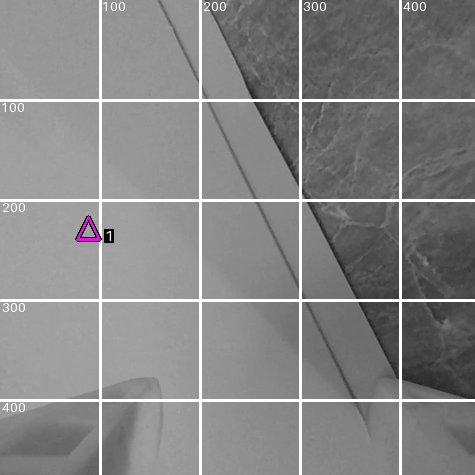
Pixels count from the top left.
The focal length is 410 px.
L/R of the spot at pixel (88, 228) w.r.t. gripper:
left
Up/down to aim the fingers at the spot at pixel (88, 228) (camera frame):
up
